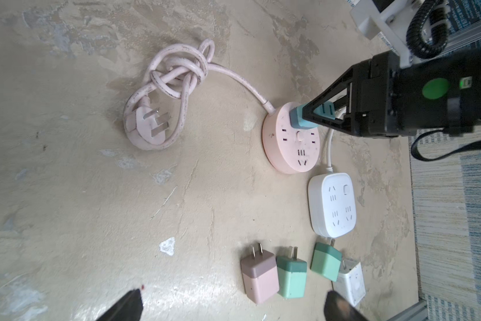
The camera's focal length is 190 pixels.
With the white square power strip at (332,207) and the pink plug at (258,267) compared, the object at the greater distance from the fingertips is the white square power strip.
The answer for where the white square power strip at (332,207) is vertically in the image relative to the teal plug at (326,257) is up.
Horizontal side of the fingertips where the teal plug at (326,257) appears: right
